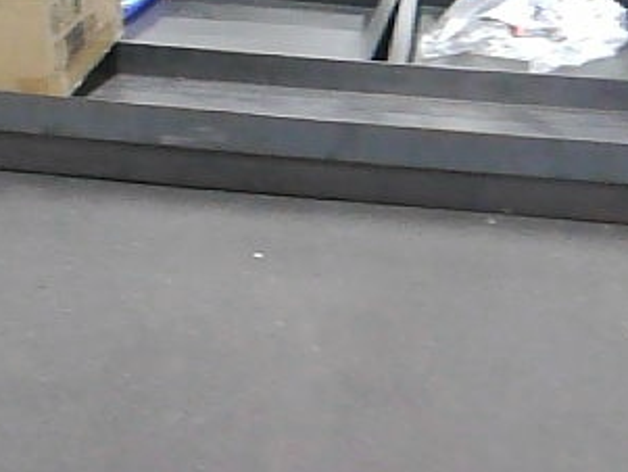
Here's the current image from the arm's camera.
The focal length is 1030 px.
In the comparison between point (x=101, y=132) and point (x=309, y=454), the closer to the camera is point (x=309, y=454).
The range offset of point (x=226, y=249) beyond point (x=299, y=427) is 19.7 cm.
From where the picture was taken, the grey mat at (x=311, y=364) is about 69.5 cm away.
The depth at point (x=570, y=109) is 110.5 cm.
The direct distance between point (x=299, y=427) and point (x=428, y=331) works out to 14.4 cm.
From where the picture was taken, point (x=38, y=466) is about 59.8 cm away.
In the real scene, point (x=101, y=132) and the grey mat at (x=311, y=364) are separated by 33.5 cm, point to point.
